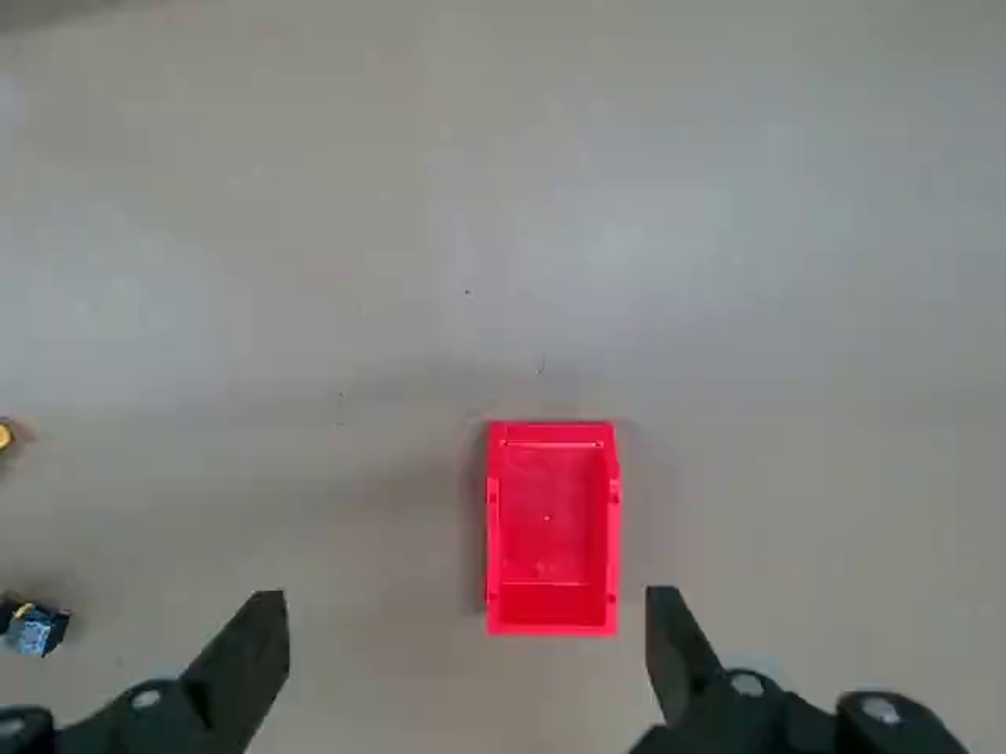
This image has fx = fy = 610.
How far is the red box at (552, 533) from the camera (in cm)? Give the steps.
Real size ≈ 18.8 cm
Edge pixels: (552, 421), (552, 633)
Size in the image = 633 - 421 = 212 px
Depth = focal length · real size / size in the image = 610 · 18.8 / 212 = 54.1 cm
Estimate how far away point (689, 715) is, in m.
0.09
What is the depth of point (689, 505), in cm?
58.5
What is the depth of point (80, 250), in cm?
56.5
